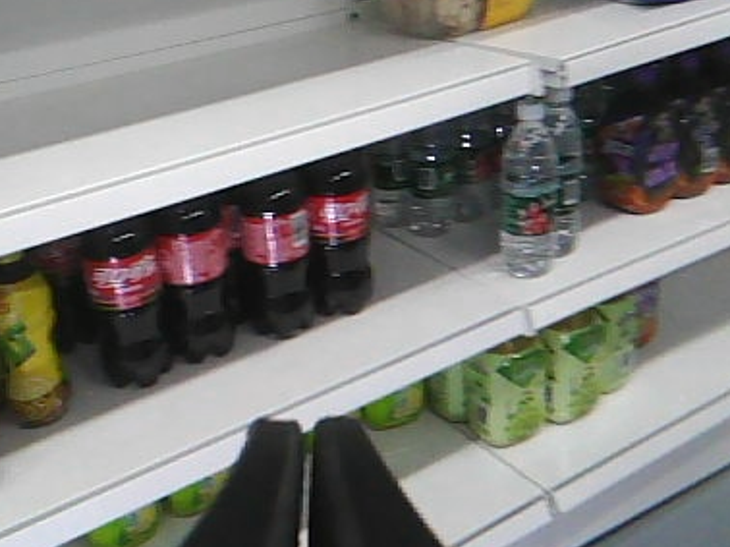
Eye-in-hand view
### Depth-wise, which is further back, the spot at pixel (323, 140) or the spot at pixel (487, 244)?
The spot at pixel (487, 244) is the more distant one.

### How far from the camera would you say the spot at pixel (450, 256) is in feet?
Estimated at 4.2 feet.

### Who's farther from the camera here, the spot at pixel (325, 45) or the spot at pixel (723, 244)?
That would be the spot at pixel (723, 244).

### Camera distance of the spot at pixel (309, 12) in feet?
4.0 feet or so.

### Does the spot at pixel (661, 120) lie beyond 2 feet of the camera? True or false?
true

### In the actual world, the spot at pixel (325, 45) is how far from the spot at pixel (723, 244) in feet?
Roughly 2.0 feet.

